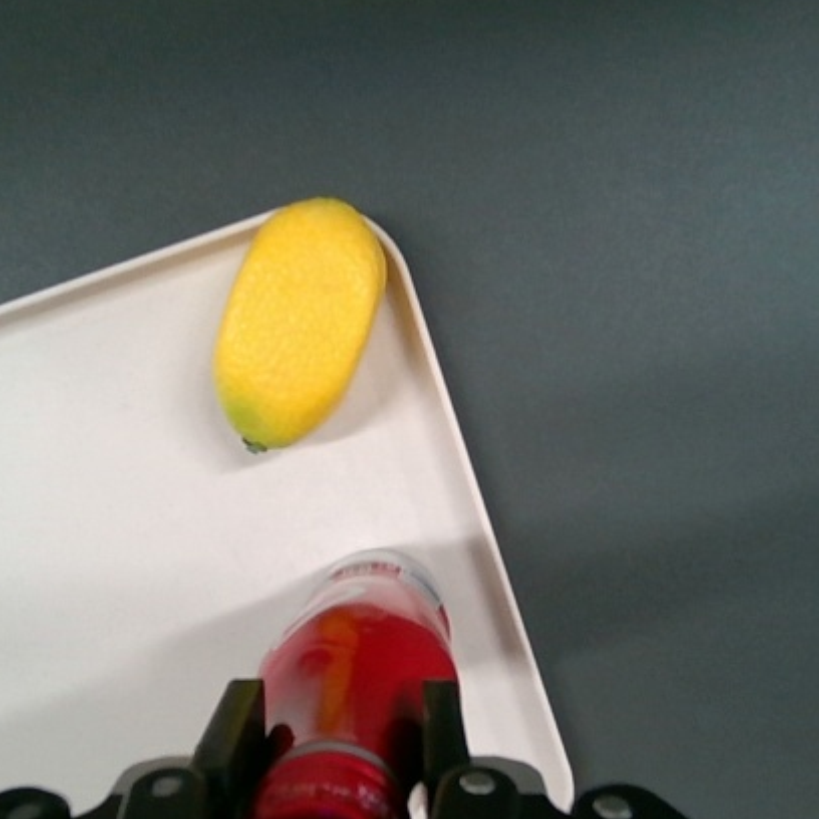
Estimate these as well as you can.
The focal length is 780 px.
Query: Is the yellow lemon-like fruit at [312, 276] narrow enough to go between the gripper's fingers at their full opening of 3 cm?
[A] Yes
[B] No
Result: B
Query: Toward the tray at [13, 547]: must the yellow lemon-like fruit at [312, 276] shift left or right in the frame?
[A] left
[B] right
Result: A
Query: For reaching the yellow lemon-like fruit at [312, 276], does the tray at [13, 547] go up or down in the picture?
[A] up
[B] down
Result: A
